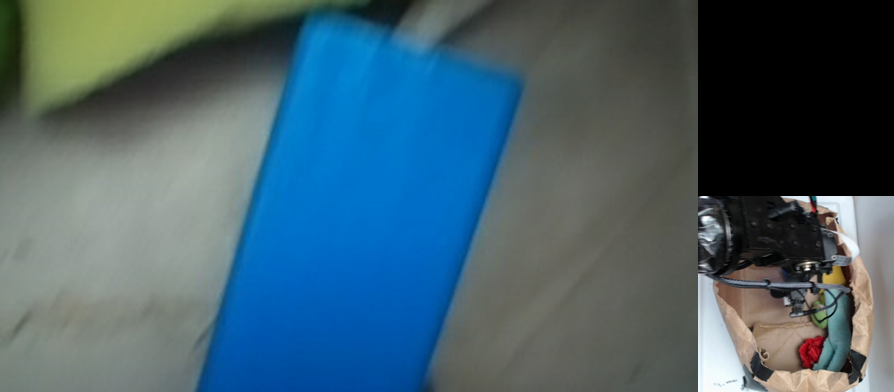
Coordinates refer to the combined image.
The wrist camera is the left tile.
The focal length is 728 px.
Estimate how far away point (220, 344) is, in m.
0.097
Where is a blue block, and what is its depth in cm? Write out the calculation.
Pixel: (354, 261)
Endpoints: (241, 231), (453, 298)
Size in pixels = sqrt((453 - 241)**2 + (298 - 231)**2) = 222 px
Real size ~ 3.0 cm
Distance = focal length * real size / size in pixels = 728 * 3.0 / 222 = 9.8 cm
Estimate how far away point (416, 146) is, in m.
0.095
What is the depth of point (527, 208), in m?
0.117
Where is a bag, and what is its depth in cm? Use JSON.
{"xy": [668, 215], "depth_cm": 11.7}
